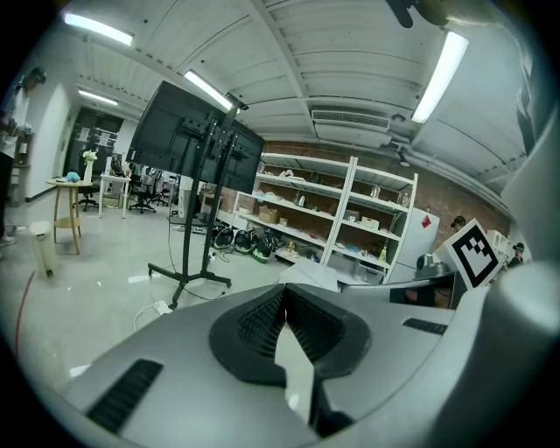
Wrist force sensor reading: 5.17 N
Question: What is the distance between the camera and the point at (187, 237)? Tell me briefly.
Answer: The point at (187, 237) appears at a camera distance of 0.96m.

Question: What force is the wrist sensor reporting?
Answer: The wrist sensor is reporting 5.17 N.

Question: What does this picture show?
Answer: It shows a robot gripper's fisheye view of a workshop or office with shelves, a screen on a wheeled stand, and a small round table.

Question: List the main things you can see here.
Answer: Gripper, wheeled screen stand, white shelves, round table, chairs, ceiling lights, square marker, people

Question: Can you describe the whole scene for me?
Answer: This is a wide, fisheye view of a bright indoor workspace with a pale floor and a white ceiling with strip lights. A dark screen on a wheeled stand is in the room, with white shelving against a brick wall behind it. The gripper's dark, ridged fingers are in the foreground, and a black and white square marker is on the right.

